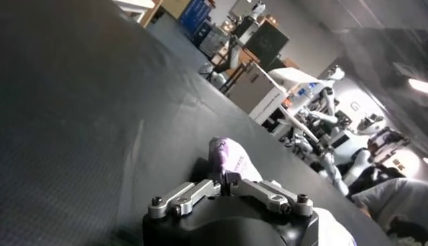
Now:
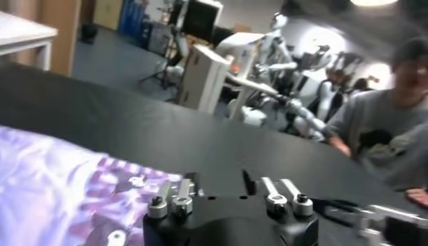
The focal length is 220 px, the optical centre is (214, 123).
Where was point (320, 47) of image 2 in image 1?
[373, 115]
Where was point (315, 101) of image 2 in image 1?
[347, 164]
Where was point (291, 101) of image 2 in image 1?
[326, 154]
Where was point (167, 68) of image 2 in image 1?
[213, 72]
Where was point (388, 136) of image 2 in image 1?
[425, 236]
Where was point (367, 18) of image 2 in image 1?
[416, 104]
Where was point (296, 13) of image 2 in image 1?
[348, 72]
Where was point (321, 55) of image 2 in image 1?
[371, 123]
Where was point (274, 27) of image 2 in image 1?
[329, 77]
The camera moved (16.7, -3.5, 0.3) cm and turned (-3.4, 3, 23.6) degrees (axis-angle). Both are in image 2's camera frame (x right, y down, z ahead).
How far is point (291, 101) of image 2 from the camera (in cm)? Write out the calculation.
In image 1: (326, 154)
Lens distortion: small
Without the rotation = (326, 154) rotated by (3.4, -3, -23.6) degrees = (312, 97)
Disparity in x = 312 - 291 = 21 px
Pixels from centre = 312 - 214 = 98 px
Depth = (focal length × move right - pixels from centre × move ahead) / disparity = (220 × 16.7 - 98 × 0.3) / 21 = (3674 - 29.4) / 21 = 3644.6 / 21 = 173.6 cm
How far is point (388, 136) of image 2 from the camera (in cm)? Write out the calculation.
In image 1: (425, 236)
Lens distortion: small
Without the rotation = (425, 236) rotated by (3.4, -3, -23.6) degrees = (424, 131)
Disparity in x = 424 - 388 = 36 px
Pixels from centre = 424 - 214 = 210 px
Depth = (focal length × move right - pixels from centre × move ahead) / disparity = (220 × 16.7 - 210 × 0.3) / 36 = (3674 - 63) / 36 = 3611 / 36 = 100.3 cm
